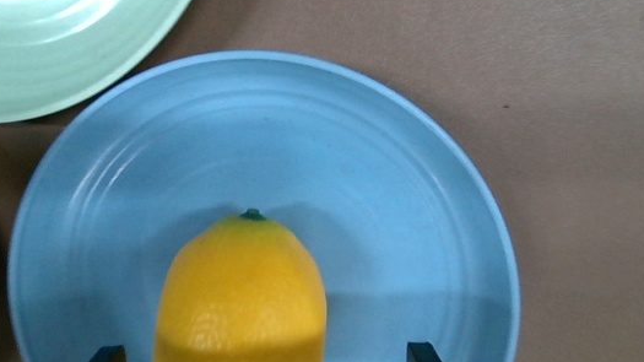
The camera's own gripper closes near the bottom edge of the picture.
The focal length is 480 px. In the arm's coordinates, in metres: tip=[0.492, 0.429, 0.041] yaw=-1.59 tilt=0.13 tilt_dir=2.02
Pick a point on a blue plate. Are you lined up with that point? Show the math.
Blue plate: at (393, 201)
Where the gripper would land: (267, 352)
Gap right in the picture ≈ 0.044 m
Gap up in the picture ≈ 0.048 m
Picture right, in the arm's axes = (cos(yaw), sin(yaw)) = (cos(-1.59), sin(-1.59)) = (-0.019, -1.000)
Picture up, in the arm's axes = (-sin(yaw), cos(yaw)) = (1.000, -0.019)
Move = gap right × picture right + gap up × picture up = 0.044 × (-0.019, -1.000) + 0.048 × (1.000, -0.019) = (0.047, -0.045) m
New position = tip + move = (0.492, 0.429) + (0.047, -0.045) = (0.539, 0.384) m
Length of the move = √(0.047² + (-0.045)²) = 0.065 m
Lined up (within 0.02 m)? 0.065 ≥ 0.02, so no
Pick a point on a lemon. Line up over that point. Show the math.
Lemon: at (242, 331)
Where the gripper would land: (267, 352)
Gap right in the picture ≈ -0.004 m
Gap up in the picture ≈ 0.017 m
Picture right, in the arm's axes = (cos(yaw), sin(yaw)) = (cos(-1.59), sin(-1.59)) = (-0.019, -1.000)
Picture up, in the arm's axes = (-sin(yaw), cos(yaw)) = (1.000, -0.019)
Move = gap right × picture right + gap up × picture up = -0.004 × (-0.019, -1.000) + 0.017 × (1.000, -0.019) = (0.017, 0.004) m
New position = tip + move = (0.492, 0.429) + (0.017, 0.004) = (0.509, 0.433) m
Length of the move = √(0.017² + 0.004²) = 0.017 m
Lined up to begin with (within 0.02 m)? 0.017 < 0.02, so yes
